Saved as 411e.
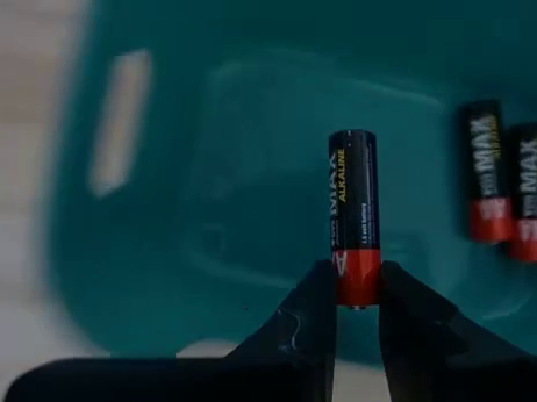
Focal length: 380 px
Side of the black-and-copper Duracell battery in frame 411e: right.
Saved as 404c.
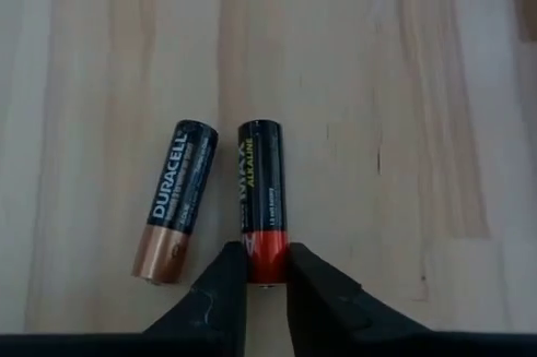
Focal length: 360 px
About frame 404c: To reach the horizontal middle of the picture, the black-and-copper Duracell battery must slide right.
